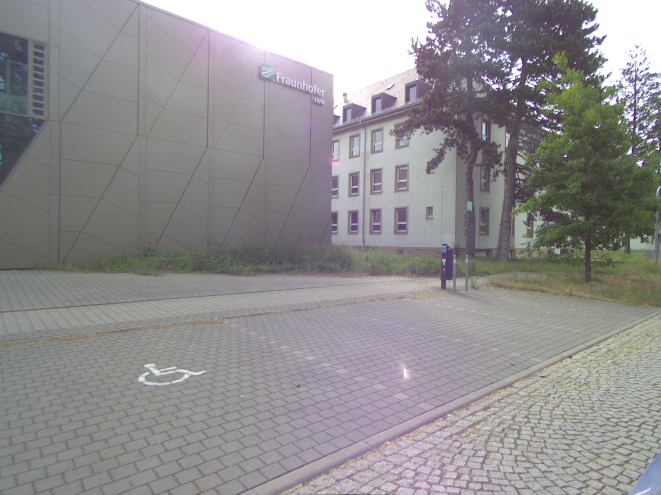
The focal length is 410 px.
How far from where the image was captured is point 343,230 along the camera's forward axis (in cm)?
3940

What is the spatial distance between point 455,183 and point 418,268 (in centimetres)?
1504

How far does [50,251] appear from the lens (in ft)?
47.4

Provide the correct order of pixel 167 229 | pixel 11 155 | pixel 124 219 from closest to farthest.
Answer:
1. pixel 11 155
2. pixel 124 219
3. pixel 167 229

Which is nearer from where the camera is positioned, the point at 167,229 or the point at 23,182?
the point at 23,182

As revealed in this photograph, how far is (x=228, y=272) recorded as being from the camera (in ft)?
47.9

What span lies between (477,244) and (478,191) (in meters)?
4.04

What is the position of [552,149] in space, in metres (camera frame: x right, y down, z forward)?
(7.97, -3.38, 14.35)

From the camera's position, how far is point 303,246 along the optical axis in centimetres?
1869

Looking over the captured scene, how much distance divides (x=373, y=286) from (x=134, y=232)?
9.64 m

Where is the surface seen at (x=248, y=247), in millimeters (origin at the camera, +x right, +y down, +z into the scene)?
(-3419, -5, 17425)

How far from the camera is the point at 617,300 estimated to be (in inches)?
438

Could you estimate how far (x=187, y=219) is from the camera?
56.9 ft

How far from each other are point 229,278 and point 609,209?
1248 centimetres

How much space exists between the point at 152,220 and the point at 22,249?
4150mm

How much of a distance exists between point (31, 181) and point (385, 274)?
1259 centimetres

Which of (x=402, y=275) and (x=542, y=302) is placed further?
(x=402, y=275)

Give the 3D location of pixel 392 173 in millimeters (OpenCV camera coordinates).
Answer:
(5314, -6093, 34515)

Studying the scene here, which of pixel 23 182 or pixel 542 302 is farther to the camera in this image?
pixel 23 182

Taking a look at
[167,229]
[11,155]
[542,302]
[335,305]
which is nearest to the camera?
[335,305]

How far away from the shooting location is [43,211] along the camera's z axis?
14.3 meters

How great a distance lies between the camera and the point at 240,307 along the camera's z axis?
27.8 feet

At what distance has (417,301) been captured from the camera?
33.1 feet
